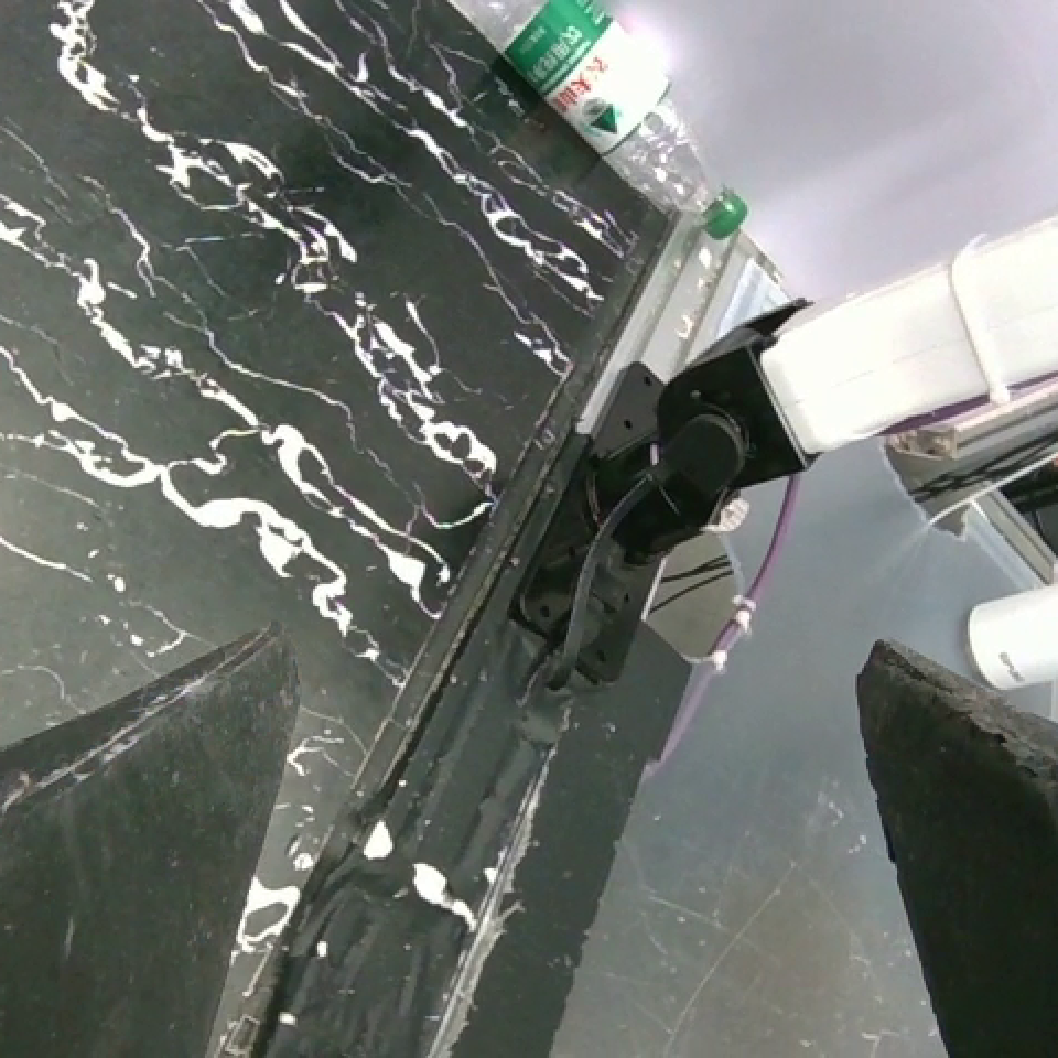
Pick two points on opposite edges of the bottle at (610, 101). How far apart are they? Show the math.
Real size: about 6.5 cm
Opposite edges: (580, 131), (655, 59)
Size in the image = sqrt((655 - 580)^2 + (131 - 59)^2) = 104 px
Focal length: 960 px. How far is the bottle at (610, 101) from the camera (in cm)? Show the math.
Distance = focal length * real size / size in the image = 960 * 6.5 / 104 = 60.0 cm
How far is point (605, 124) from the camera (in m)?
0.63
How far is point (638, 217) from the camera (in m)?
0.64
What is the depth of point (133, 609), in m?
0.36
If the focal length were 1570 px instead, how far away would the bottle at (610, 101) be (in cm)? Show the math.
Distance = focal length * real size / size in the image = 1570 * 6.5 / 104 = 98.1 cm
